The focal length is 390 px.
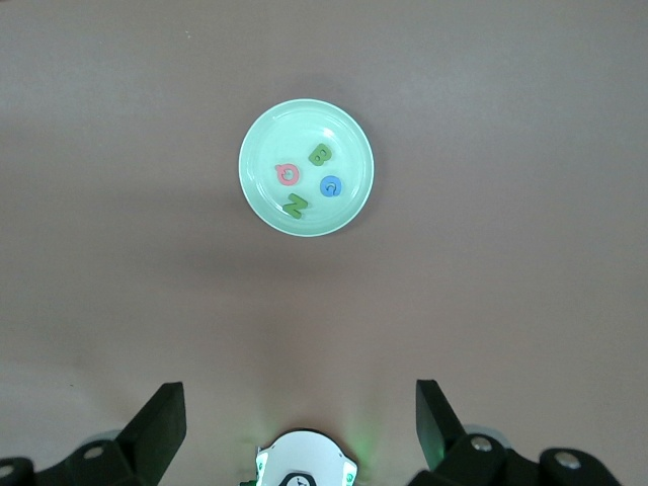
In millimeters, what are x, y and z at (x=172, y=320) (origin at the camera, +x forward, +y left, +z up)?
(684, 269, -133)

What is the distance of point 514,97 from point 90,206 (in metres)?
0.68

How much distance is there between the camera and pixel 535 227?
0.58 meters

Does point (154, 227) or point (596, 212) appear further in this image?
point (154, 227)

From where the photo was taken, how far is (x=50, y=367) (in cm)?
73.6

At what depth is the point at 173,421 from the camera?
0.14 m

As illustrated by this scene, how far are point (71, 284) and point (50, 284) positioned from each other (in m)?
0.04

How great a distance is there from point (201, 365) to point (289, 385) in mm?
161

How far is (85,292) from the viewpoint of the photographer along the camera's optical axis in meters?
0.69

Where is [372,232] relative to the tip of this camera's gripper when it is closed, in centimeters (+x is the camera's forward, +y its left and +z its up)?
(44.6, -8.2, 7.9)

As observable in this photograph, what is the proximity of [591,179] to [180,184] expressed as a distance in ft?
2.02

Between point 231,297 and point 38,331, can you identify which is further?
point 38,331

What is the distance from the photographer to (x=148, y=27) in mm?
563

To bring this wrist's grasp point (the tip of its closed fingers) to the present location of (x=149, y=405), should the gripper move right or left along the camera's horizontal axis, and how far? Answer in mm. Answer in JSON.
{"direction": "left", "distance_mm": 48}

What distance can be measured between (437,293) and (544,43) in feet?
1.25

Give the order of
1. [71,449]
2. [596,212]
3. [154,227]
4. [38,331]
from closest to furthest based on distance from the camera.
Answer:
[596,212]
[154,227]
[38,331]
[71,449]

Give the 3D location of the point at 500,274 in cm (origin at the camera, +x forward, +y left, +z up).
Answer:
(60.8, -27.2, -4.7)

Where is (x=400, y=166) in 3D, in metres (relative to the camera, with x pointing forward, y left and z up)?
(0.580, -0.110, 0.116)

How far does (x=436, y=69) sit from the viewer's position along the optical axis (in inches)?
21.31

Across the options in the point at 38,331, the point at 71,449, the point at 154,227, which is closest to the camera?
the point at 154,227

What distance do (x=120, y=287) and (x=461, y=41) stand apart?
0.66m

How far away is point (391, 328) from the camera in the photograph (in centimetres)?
64.9

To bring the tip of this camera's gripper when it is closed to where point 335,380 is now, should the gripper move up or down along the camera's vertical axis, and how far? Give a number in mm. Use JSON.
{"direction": "down", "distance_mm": 177}

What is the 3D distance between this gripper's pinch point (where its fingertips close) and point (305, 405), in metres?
0.59

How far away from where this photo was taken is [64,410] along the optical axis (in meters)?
0.76

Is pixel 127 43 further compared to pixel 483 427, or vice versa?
pixel 483 427

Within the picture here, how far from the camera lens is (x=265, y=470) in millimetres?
672
